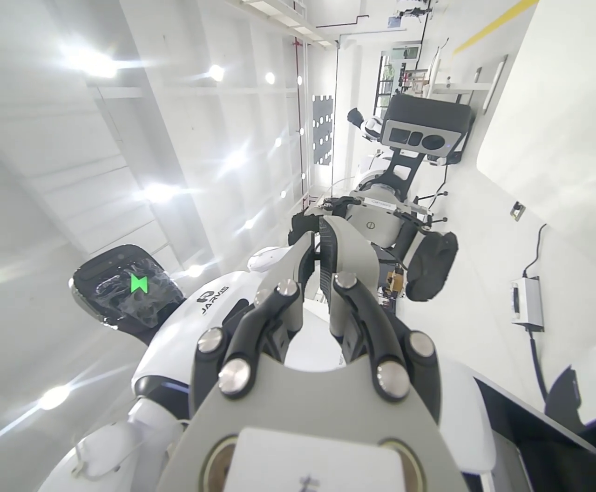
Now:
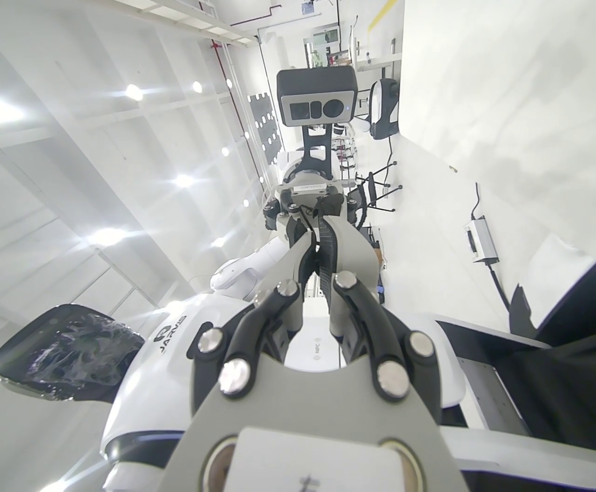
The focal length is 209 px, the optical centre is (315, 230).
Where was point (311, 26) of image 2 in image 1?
[393, 40]
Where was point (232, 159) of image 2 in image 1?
[282, 150]
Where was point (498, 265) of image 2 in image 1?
[542, 336]
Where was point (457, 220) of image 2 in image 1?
[504, 272]
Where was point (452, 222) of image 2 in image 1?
[497, 272]
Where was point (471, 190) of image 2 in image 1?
[530, 245]
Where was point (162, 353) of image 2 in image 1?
[203, 315]
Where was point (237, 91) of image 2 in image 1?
[304, 88]
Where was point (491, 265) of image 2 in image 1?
[533, 333]
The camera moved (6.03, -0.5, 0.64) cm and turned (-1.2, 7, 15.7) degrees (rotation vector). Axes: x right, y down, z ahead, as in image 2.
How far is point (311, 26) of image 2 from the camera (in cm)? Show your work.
Match in image 1: (393, 40)
Lens distortion: small
Corrected for the turn = (393, 40) rotated by (1.2, -7, -15.7) degrees = (313, 26)
Shift in x = 313 - 311 = 2 px, too small to triangulate
Depth ≈ 607.8 cm
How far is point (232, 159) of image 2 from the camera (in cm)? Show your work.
Match in image 1: (282, 150)
Lens distortion: small
Corrected for the turn = (282, 150) rotated by (1.2, -7, -15.7) degrees = (233, 158)
Shift in x = 233 - 232 = 1 px, too small to triangulate
Depth ≈ 719.9 cm
